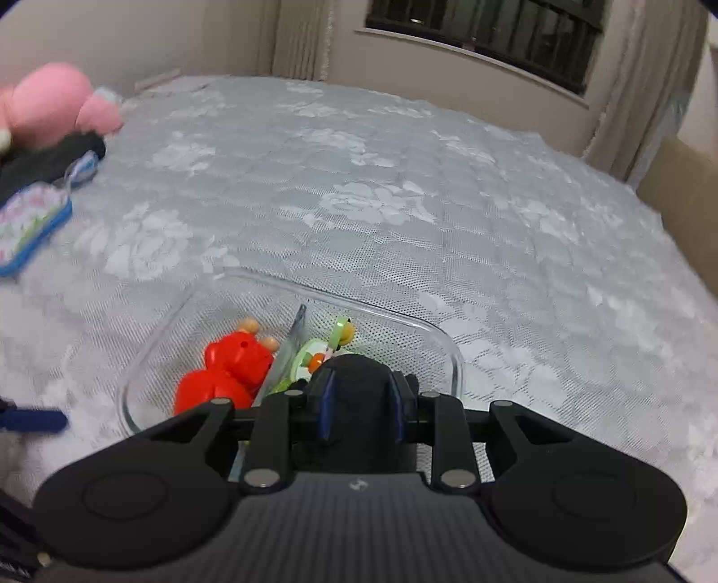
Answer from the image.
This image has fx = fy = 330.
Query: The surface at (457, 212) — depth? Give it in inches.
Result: That's 17.5 inches.
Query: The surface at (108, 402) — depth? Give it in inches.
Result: That's 7.2 inches.
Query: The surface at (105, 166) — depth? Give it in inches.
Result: That's 16.5 inches.
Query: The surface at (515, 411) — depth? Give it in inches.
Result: That's 3.3 inches.
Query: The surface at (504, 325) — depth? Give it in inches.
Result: That's 12.0 inches.
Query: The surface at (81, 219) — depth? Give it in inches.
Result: That's 12.5 inches.
